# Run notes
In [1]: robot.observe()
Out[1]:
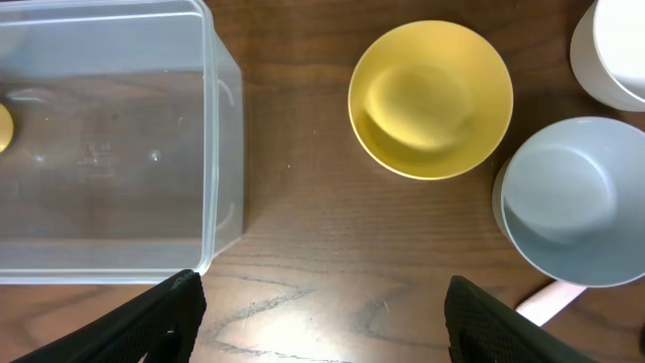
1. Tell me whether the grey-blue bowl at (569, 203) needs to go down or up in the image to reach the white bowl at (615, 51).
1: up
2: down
1
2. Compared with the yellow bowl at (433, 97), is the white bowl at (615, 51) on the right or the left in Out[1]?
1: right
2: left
1
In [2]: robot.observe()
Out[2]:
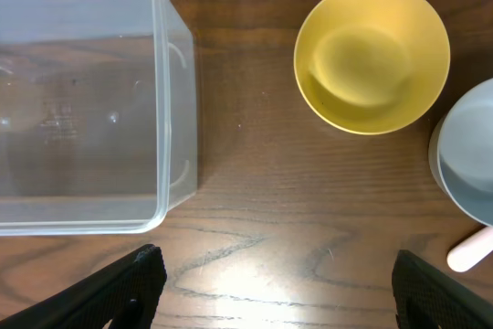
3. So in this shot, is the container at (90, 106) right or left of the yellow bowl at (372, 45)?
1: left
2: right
1
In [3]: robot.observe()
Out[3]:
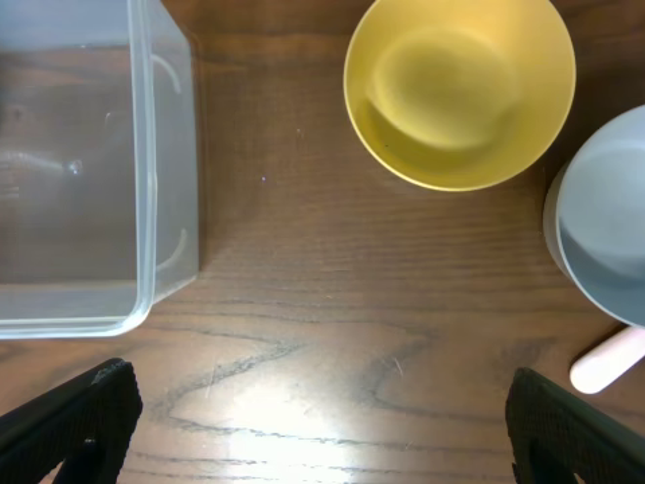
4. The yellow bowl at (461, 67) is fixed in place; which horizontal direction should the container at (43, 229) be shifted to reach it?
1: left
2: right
2
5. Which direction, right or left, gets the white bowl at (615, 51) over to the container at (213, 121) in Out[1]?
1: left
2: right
1
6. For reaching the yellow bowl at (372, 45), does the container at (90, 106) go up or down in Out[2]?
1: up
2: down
1
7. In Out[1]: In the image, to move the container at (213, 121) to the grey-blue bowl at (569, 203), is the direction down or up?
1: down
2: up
1
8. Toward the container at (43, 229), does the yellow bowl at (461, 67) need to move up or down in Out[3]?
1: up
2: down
2
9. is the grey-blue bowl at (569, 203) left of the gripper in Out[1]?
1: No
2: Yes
1
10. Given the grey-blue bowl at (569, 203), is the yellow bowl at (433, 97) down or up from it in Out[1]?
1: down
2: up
2
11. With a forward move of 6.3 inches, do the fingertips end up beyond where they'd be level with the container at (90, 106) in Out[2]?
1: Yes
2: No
2
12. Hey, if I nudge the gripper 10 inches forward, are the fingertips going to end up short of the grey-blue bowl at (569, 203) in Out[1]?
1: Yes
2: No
2
